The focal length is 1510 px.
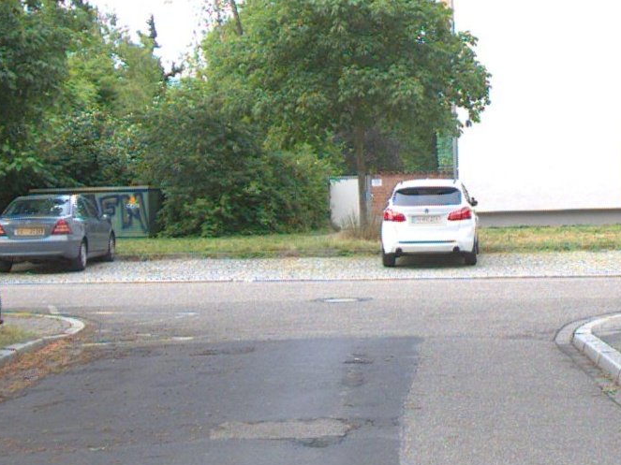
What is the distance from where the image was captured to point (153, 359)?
14.5 m

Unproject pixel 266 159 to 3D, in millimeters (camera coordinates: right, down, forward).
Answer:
(-1214, -1937, 42284)

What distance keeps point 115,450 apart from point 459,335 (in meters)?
6.45

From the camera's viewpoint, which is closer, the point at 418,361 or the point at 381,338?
the point at 418,361

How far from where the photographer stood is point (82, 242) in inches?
1188

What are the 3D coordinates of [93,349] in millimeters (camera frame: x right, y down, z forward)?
(-2237, 1148, 15863)

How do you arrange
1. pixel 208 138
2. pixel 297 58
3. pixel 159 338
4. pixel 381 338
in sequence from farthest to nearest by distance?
pixel 208 138, pixel 297 58, pixel 159 338, pixel 381 338

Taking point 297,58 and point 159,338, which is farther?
point 297,58

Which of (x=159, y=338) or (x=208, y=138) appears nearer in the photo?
(x=159, y=338)

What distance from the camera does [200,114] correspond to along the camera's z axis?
40539 mm

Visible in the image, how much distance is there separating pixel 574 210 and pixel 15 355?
3050cm

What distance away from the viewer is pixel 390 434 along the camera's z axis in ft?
31.5

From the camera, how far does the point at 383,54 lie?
3322cm

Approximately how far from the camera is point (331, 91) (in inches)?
1287

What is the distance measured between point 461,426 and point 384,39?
934 inches

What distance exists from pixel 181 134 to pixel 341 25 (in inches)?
401

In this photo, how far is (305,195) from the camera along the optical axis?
141 feet

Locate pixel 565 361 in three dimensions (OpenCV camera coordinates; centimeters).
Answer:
(227, 110, 1341)

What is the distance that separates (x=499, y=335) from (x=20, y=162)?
27.5 meters

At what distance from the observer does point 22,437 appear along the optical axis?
33.8 feet

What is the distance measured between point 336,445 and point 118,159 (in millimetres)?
35777

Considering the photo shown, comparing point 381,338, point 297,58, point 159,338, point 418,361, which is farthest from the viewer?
point 297,58

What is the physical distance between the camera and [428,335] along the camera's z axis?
608 inches
